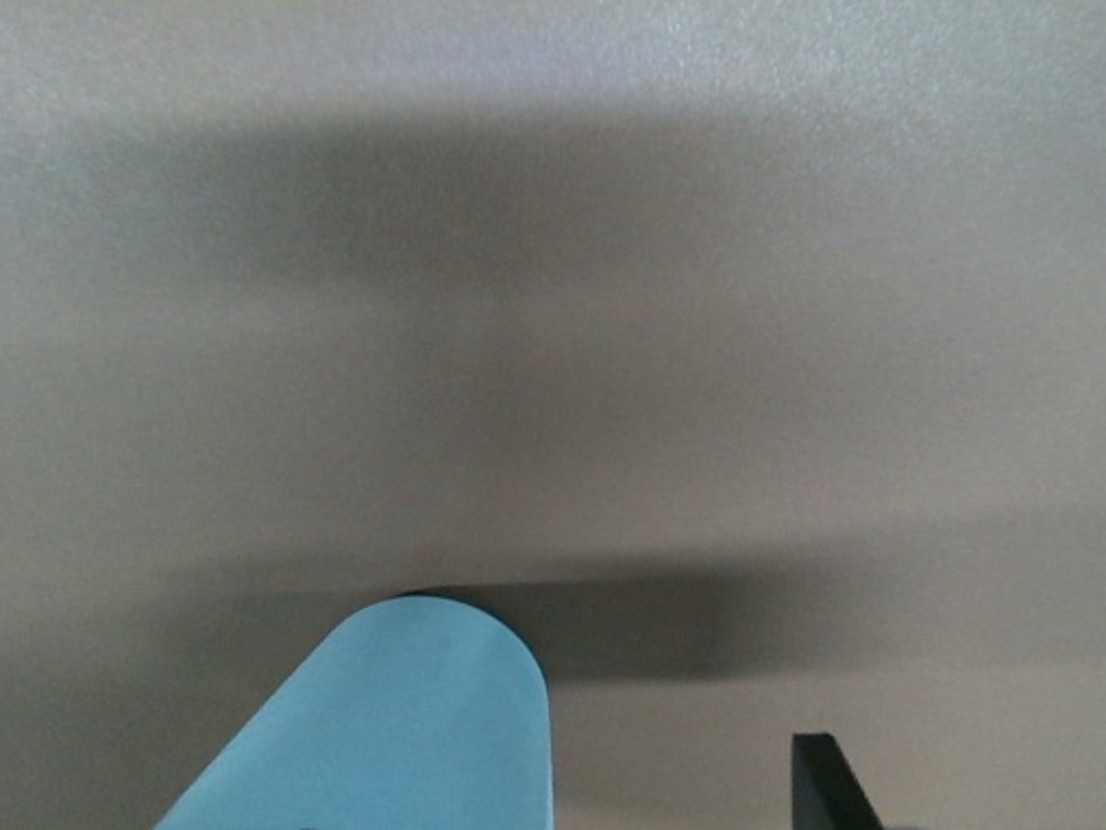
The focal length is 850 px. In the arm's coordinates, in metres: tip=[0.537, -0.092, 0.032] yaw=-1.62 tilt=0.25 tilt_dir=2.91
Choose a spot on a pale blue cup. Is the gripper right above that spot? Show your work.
Pale blue cup: at (410, 759)
Where the gripper would land: (566, 752)
Gap right in the image ≈ -0.024 m
Gap up in the image ≈ 0.016 m
Image right, in the arm's axes = (cos(yaw), sin(yaw)) = (cos(-1.62), sin(-1.62)) = (-0.049, -0.999)
Image up, in the arm's axes = (-sin(yaw), cos(yaw)) = (0.999, -0.049)
Move = gap right * image right + gap up * image up = -0.024 * (-0.049, -0.999) + 0.016 * (0.999, -0.049) = (0.017, 0.023) m
Target = tip + move = (0.537, -0.092) + (0.017, 0.023) = (0.554, -0.069) m
Length of the move = sqrt(0.017^2 + 0.023^2) = 0.029 m
Lined up (within 0.02 m)? 0.029 >= 0.02, so no
